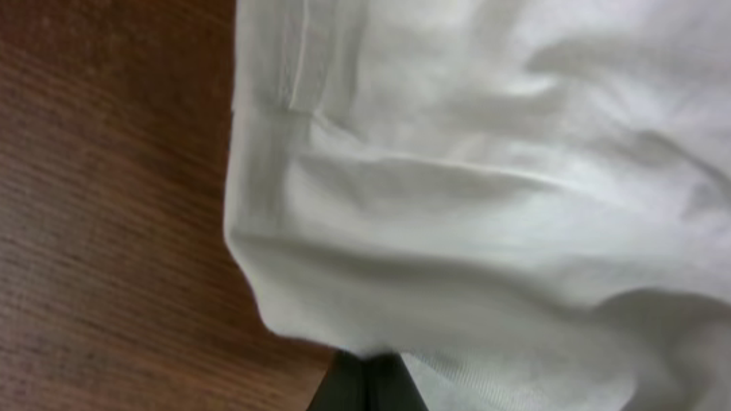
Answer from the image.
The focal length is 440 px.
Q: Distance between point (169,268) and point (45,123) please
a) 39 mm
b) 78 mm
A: a)
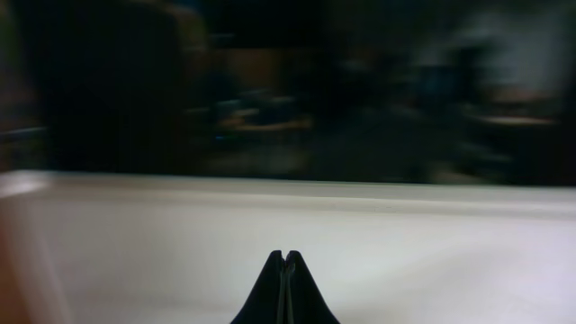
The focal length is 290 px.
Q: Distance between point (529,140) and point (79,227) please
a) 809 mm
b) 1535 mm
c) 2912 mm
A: a)
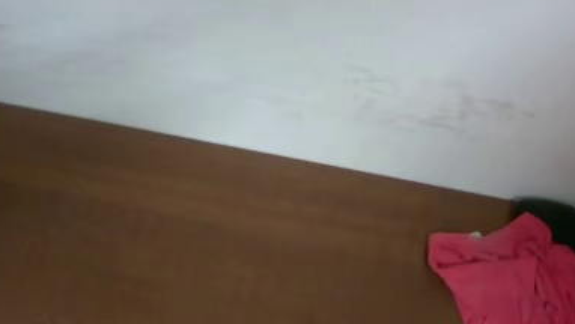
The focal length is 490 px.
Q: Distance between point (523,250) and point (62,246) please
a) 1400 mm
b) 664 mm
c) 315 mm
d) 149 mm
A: b)
